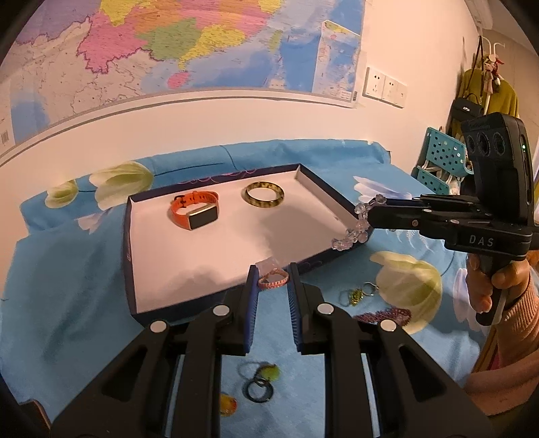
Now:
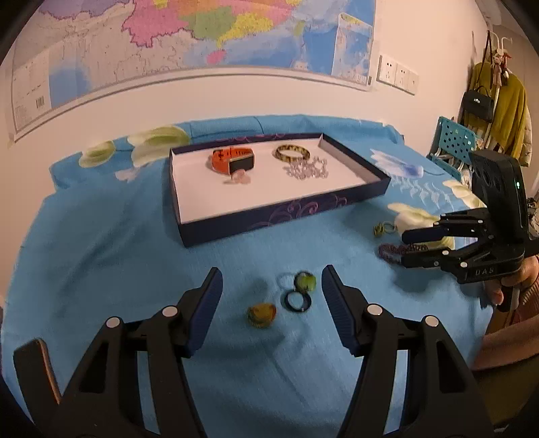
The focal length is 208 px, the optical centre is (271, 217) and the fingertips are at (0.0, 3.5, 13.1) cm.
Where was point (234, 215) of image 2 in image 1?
[192, 301]
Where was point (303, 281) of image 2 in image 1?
[265, 373]
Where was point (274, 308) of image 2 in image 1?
[234, 401]
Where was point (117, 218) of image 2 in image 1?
[79, 284]
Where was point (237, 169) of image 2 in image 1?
[198, 224]
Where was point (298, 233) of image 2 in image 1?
[264, 311]
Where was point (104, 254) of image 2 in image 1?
[72, 329]
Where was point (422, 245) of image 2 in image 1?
[405, 310]
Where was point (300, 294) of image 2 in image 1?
[262, 384]
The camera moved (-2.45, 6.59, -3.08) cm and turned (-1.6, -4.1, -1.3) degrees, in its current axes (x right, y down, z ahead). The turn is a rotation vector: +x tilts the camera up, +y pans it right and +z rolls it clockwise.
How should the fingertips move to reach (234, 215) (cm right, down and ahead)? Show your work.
Same point in image 1: (192, 301)
Lens distortion: too large to triangulate
Depth by eye ≈ 18.8 cm
Right of the camera = (x − centre x) × depth / focal length = (234 − 271) × 18.8 / 208 = -3.3 cm
Down from the camera = (y − centre y) × depth / focal length = (215 − 217) × 18.8 / 208 = -0.2 cm
Offset = (right, down, depth) − fingertips = (-3.3, -0.2, 18.8) − (0.0, 3.5, 13.1) = (-3.3, -3.7, 5.7) cm
Would the fingertips close on that exact spot? no
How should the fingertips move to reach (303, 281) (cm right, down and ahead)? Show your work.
Same point in image 1: (265, 373)
Lens distortion: too large to triangulate
Depth by eye ≈ 16.4 cm
Right of the camera ≈ 2.6 cm
Down from the camera ≈ 5.3 cm
Offset = (right, down, depth) − fingertips = (2.6, 5.3, 16.4) − (0.0, 3.5, 13.1) = (2.6, 1.8, 3.3) cm
Would the fingertips close on that exact spot? no
